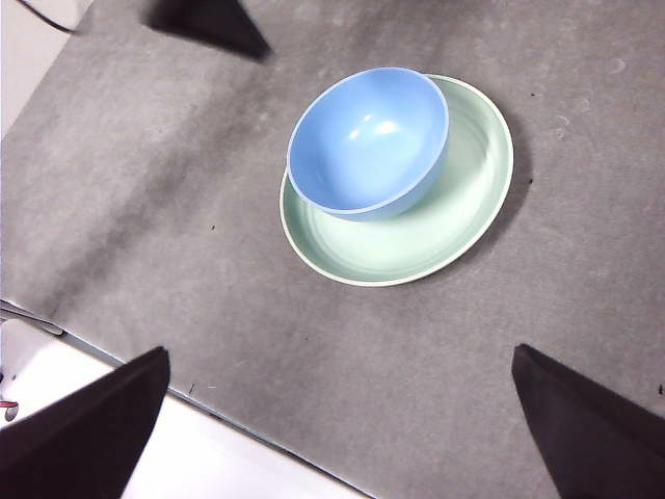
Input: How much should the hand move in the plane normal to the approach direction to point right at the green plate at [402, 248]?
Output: 4.9 cm right; 6.5 cm down
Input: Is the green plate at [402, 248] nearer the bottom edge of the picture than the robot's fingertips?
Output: no
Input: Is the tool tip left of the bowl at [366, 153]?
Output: yes
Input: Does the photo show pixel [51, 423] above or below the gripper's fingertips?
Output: below
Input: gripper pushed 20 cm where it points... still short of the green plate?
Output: yes
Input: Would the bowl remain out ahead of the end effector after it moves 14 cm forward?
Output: yes
